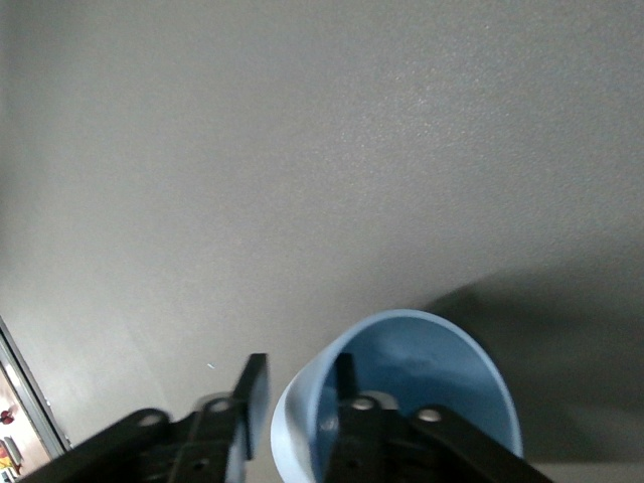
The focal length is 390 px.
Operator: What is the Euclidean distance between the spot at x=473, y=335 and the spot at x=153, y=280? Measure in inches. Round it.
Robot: 11 inches
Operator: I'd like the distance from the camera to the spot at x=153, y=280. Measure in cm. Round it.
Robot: 35 centimeters
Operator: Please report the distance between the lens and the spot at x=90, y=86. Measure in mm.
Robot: 303 millimeters
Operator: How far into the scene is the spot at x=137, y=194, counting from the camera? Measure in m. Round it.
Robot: 0.31 meters
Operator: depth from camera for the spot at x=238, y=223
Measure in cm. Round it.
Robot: 24 centimeters
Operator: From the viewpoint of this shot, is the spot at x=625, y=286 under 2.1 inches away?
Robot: No
